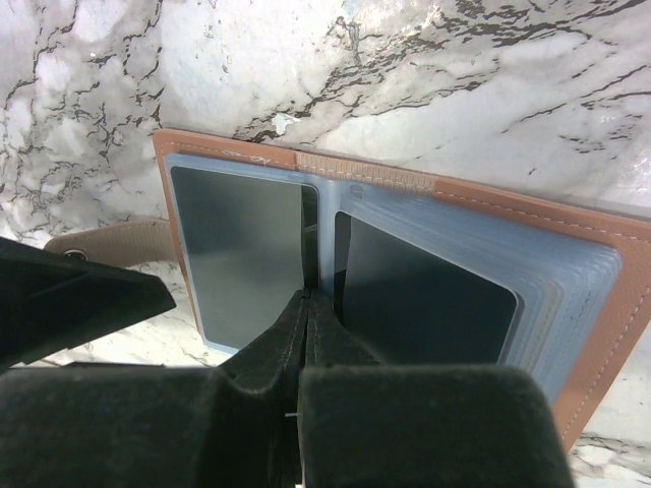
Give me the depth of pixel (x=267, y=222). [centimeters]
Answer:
It's roughly 13.7 centimeters from the lens.
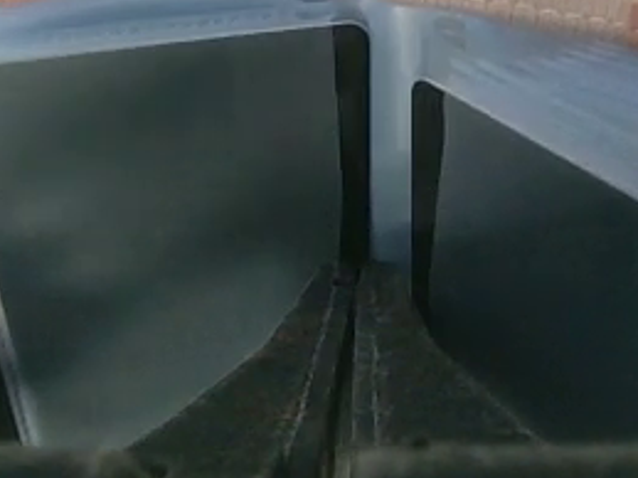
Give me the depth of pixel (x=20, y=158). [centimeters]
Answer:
It's roughly 12.9 centimeters from the lens.
